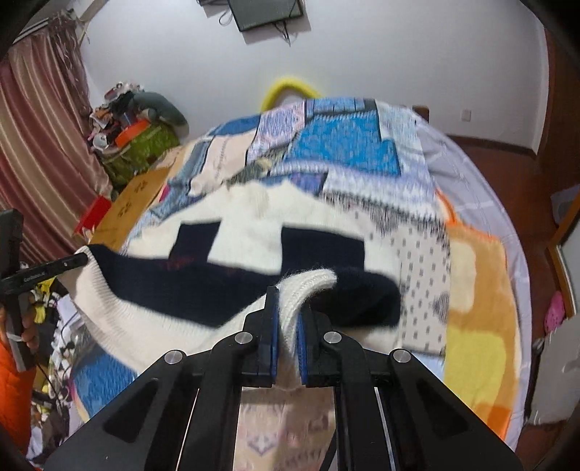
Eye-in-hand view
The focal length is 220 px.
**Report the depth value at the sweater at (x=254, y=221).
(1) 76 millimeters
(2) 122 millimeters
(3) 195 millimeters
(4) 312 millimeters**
(4)

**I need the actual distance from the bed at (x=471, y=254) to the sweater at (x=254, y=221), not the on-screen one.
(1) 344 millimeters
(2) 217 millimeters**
(1)

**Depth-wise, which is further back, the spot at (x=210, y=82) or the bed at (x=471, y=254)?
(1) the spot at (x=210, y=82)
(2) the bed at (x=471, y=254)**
(1)

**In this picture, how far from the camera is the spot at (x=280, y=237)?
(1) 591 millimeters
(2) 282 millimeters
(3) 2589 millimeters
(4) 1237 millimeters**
(2)

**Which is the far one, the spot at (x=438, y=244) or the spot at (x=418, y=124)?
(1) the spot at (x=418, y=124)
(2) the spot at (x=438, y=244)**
(1)

